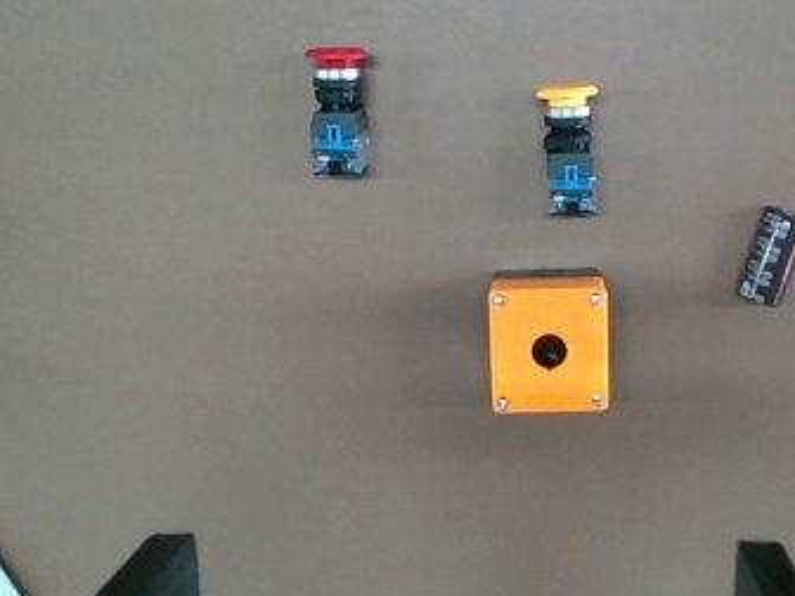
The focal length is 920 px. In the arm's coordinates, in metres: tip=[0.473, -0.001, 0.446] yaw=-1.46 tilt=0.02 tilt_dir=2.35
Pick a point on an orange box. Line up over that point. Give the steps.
Orange box: at (547, 315)
Going straight down, the gripper lands at: (524, 233)
Error right in the picture ≈ 0.015 m
Error up in the picture ≈ -0.042 m
Picture right, in the arm's axes = (cos(yaw), sin(yaw)) = (cos(-1.46), sin(-1.46)) = (0.111, -0.994)
Picture up, in the arm's axes = (-sin(yaw), cos(yaw)) = (0.994, 0.111)
Move = error right * picture right + error up * picture up = 0.015 * (0.111, -0.994) + (-0.042) * (0.994, 0.111) = (-0.040, -0.020) m
Target = tip + move = (0.473, -0.001) + (-0.040, -0.020) = (0.433, -0.021) m
Distance to move = sqrt((-0.040)^2 + (-0.020)^2) = 0.045 m
Lined up before moving (within 0.02 m)? 0.045 >= 0.02, so no
